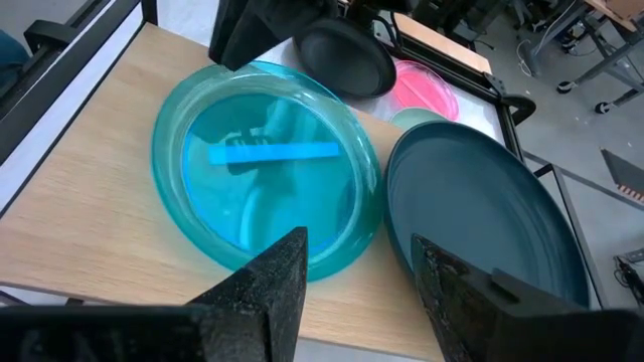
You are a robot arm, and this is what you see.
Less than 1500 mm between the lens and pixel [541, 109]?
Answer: No
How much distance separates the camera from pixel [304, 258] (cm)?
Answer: 9.4 cm
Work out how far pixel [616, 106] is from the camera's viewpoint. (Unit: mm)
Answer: 2985 mm
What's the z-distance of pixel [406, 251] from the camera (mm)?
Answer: 207 mm
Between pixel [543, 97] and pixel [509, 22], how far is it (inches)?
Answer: 41.9 in
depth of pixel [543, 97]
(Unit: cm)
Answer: 273.8 cm
